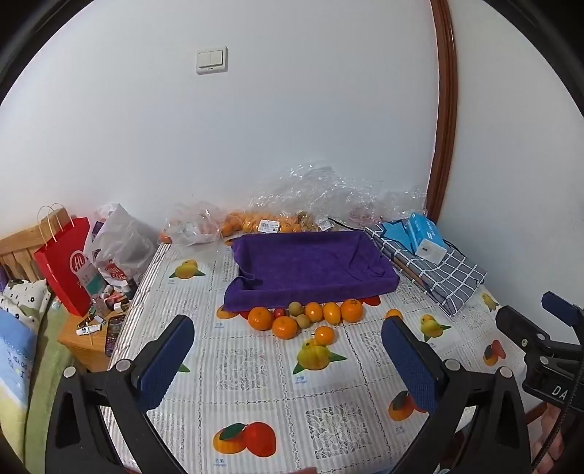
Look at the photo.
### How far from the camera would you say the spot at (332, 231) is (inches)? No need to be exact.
It's about 23 inches away.

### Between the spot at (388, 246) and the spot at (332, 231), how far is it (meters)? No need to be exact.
Just about 0.15 meters.

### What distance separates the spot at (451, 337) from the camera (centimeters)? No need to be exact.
Around 33 centimeters.

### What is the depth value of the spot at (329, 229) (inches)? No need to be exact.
Depth: 24 inches.

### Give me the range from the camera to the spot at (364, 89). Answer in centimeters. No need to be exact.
The camera is 53 centimeters from the spot at (364, 89).

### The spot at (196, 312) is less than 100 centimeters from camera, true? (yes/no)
Yes

